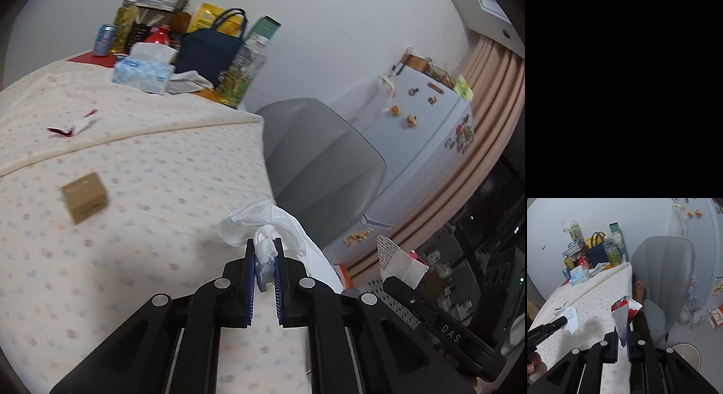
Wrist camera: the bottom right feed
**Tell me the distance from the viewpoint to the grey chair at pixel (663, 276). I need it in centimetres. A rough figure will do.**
52 cm

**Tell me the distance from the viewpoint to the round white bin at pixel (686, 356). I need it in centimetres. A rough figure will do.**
40 cm

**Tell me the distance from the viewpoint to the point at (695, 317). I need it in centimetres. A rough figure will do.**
67 cm

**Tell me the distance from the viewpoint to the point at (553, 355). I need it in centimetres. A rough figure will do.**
19 cm

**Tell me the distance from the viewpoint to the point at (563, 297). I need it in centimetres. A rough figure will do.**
48 cm

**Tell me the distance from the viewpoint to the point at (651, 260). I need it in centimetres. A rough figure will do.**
56 cm

